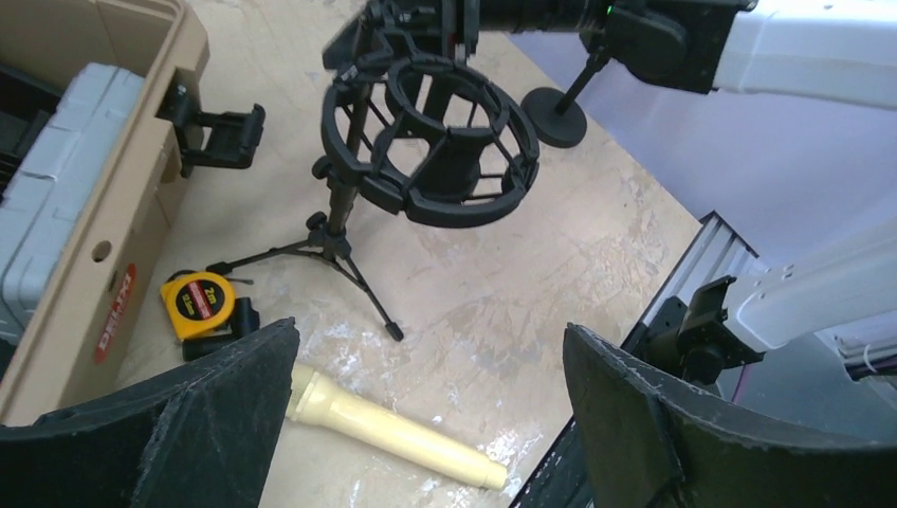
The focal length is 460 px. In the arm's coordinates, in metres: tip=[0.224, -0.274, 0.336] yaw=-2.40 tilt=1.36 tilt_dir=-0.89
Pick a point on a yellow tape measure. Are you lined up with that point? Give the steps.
Yellow tape measure: at (197, 293)
Where the gripper would land, going straight down: (341, 447)
Error right in the picture: about -0.145 m
Error up in the picture: about 0.121 m
Picture right, in the arm's axes = (cos(yaw), sin(yaw)) = (cos(-2.40), sin(-2.40)) = (-0.737, -0.675)
Picture up, in the arm's axes = (-sin(yaw), cos(yaw)) = (0.675, -0.737)
Move = error right * picture right + error up * picture up = -0.145 * (-0.737, -0.675) + 0.121 * (0.675, -0.737) = (0.189, 0.009) m
New position = tip + move = (0.224, -0.274) + (0.189, 0.009) = (0.413, -0.265) m
Distance to move = sqrt(0.189^2 + 0.009^2) = 0.189 m
Lined up (within 0.02 m)? 0.189 >= 0.02, so no
